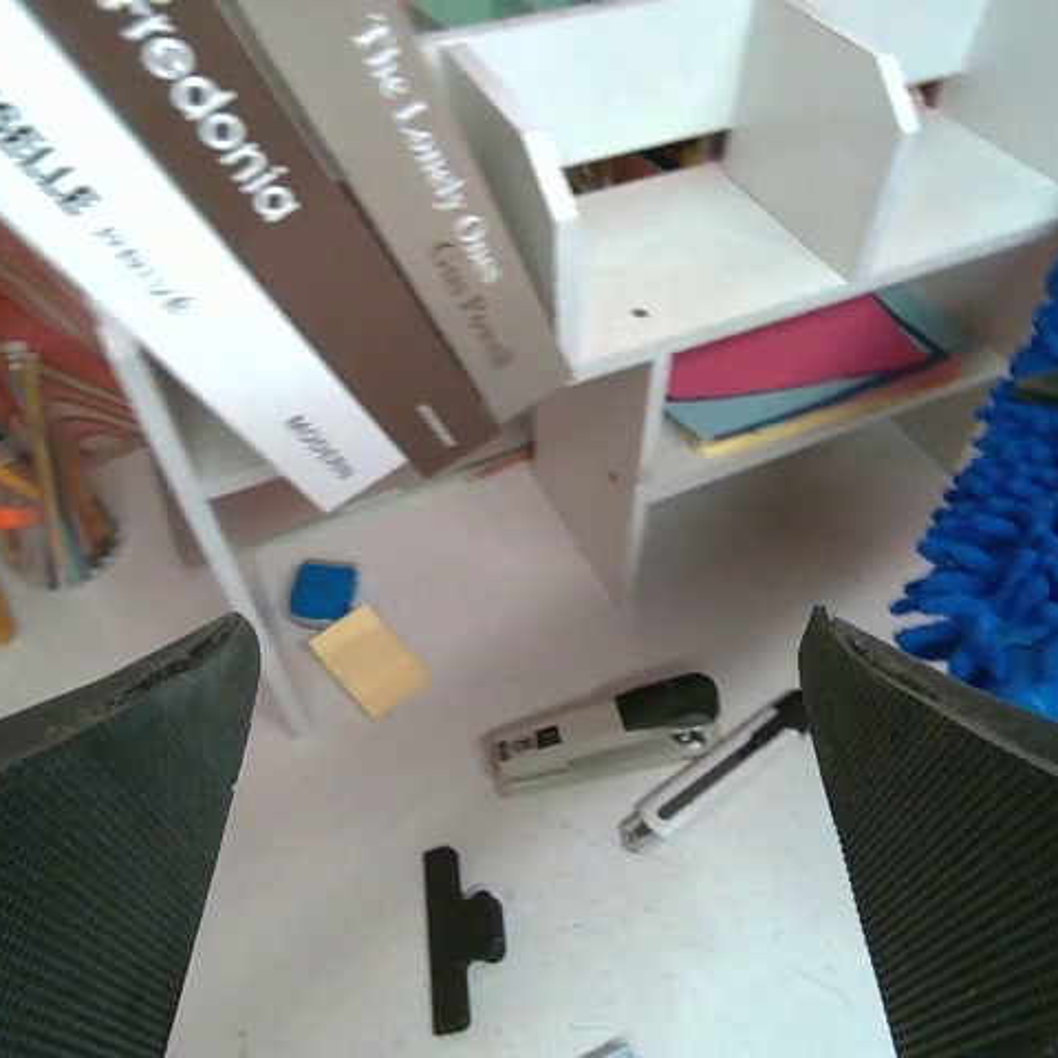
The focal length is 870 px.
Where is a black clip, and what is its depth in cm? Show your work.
Pixel: (466, 926)
Endpoints: (430, 941), (503, 937)
Apparent size = √((503 - 430)² + (941 - 937)²) = 73 px
Physical size ≈ 4.2 cm
Distance = focal length · physical size / apparent size = 870 · 4.2 / 73 = 50.1 cm
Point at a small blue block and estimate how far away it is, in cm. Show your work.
Pixel: (325, 585)
Endpoints: (322, 560), (322, 627)
Apparent size = 627 - 560 = 67 px
Physical size ≈ 5.1 cm
Distance = focal length · physical size / apparent size = 870 · 5.1 / 67 = 66.2 cm
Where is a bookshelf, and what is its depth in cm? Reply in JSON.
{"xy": [849, 188], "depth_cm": 46.5}
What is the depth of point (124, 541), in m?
0.687
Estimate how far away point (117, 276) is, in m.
0.263
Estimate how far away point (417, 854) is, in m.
0.532
